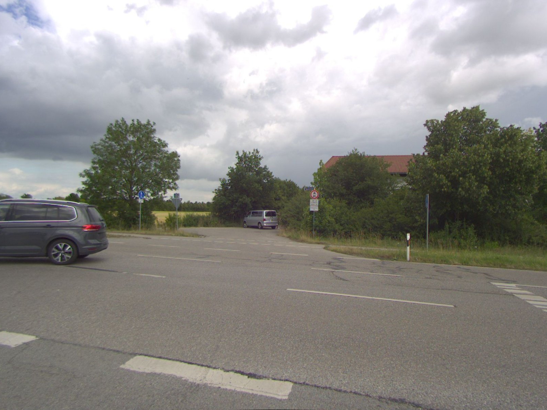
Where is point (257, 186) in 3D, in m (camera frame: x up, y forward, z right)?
(2.04, 39.31, -1.90)

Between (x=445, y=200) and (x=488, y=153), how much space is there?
325 centimetres

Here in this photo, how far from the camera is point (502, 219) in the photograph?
72.9 ft

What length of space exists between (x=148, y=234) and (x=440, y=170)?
1771 cm

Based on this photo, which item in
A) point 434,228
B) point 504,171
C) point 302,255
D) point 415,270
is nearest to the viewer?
point 415,270

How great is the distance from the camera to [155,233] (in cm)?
2146

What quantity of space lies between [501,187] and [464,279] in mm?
13927

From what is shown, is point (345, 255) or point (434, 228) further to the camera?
point (434, 228)

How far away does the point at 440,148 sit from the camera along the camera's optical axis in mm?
20241

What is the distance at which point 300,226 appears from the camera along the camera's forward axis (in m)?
26.4

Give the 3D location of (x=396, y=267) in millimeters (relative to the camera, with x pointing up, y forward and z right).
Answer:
(-1818, 10134, 3714)

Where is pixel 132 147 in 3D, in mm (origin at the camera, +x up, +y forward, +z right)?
(4131, 25464, -10597)

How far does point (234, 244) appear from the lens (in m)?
15.8

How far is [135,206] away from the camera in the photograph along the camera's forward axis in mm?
27285

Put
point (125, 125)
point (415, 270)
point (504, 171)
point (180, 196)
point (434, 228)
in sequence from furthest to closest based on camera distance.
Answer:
point (125, 125) → point (180, 196) → point (434, 228) → point (504, 171) → point (415, 270)

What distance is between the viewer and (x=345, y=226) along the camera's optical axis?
984 inches

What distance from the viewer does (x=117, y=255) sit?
1073 centimetres

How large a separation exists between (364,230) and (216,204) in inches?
830

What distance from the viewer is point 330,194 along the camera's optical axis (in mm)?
31009

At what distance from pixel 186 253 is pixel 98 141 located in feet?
66.8

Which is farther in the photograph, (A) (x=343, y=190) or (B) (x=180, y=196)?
(A) (x=343, y=190)

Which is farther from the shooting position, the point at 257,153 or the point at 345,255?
the point at 257,153

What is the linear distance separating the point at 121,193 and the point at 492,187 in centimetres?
2427
